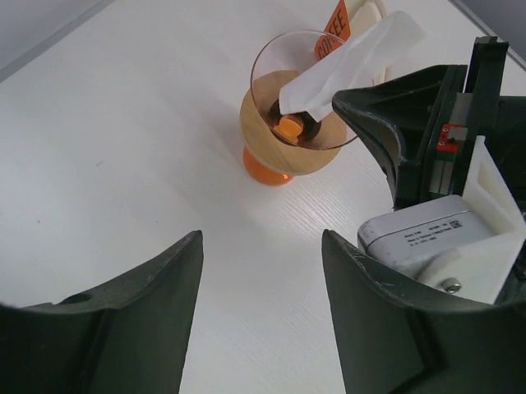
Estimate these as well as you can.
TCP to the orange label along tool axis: 37.6 cm.
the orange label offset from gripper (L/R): Right by 10.3 cm.
